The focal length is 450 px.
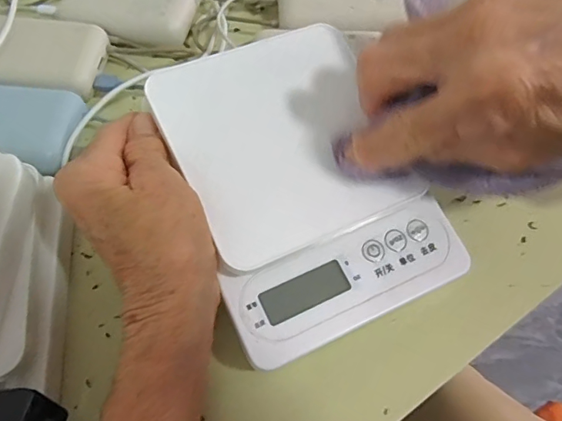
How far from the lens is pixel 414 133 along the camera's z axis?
200 millimetres

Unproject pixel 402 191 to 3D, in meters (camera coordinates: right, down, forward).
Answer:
(0.066, -0.010, 0.246)

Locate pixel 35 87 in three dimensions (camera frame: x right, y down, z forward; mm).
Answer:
(-171, -85, 315)

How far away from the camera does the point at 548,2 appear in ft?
0.62

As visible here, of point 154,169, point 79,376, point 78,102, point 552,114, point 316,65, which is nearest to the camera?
point 552,114

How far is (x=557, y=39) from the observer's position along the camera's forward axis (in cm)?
17.7

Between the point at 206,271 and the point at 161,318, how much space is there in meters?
0.03

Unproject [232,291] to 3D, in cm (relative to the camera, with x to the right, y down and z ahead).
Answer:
(-2.5, 4.1, 22.7)

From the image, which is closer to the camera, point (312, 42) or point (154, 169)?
point (154, 169)

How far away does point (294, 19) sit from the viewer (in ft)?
1.15

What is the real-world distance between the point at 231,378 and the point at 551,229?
215mm

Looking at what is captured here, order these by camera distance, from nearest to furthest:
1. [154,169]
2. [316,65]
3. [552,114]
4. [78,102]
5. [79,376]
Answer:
1. [552,114]
2. [154,169]
3. [79,376]
4. [316,65]
5. [78,102]

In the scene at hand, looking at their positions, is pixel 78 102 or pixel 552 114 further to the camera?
pixel 78 102

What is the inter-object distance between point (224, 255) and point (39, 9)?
0.29m

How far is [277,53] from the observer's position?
271 millimetres

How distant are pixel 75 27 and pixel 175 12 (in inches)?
2.95

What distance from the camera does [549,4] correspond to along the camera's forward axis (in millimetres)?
188

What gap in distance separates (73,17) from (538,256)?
0.37 m

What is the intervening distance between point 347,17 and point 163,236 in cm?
23.7

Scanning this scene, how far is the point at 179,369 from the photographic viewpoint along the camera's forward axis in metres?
0.19

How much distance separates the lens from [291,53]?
27.2 centimetres

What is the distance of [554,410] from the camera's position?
0.55 meters

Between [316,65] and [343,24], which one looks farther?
[343,24]
